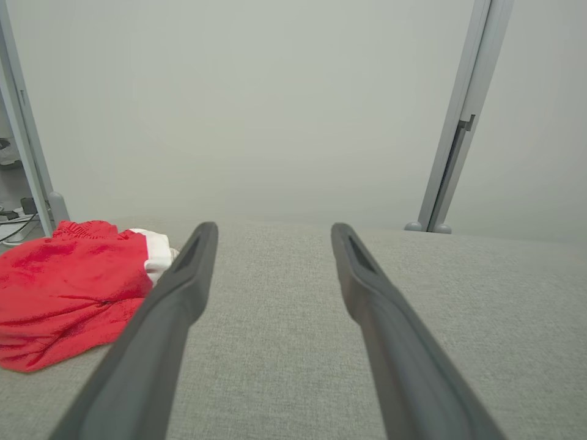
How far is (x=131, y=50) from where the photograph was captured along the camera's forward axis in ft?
2.02

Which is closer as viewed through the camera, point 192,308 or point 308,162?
point 192,308

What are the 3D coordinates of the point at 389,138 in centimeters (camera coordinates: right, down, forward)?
(21.2, -18.0, 66.3)

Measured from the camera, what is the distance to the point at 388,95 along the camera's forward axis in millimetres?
623

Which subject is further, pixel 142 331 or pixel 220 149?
pixel 220 149

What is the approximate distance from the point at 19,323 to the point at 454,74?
753 millimetres

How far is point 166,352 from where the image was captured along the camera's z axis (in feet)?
0.22

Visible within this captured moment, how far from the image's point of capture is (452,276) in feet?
1.13

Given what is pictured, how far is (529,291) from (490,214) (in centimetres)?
47.0

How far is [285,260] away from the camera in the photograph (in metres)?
0.36

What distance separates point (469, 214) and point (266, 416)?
0.71m

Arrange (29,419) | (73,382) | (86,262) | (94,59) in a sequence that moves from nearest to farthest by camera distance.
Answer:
(29,419) → (73,382) → (86,262) → (94,59)

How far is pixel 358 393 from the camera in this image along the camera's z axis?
0.22 metres

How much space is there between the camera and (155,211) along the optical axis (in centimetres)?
79.9

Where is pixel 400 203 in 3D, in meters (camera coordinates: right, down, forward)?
(0.260, -0.040, 0.733)

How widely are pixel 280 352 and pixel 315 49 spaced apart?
1.879 ft

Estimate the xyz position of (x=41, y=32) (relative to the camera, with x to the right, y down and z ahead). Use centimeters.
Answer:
(-55.5, -41.5, 60.6)

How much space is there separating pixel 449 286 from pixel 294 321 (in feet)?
0.57

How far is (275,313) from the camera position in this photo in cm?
27.8

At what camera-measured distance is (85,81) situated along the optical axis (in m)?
0.65

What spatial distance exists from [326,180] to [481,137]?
34.7 centimetres

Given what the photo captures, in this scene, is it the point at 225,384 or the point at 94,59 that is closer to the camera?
the point at 225,384

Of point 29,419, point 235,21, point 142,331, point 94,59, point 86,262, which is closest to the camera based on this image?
point 142,331
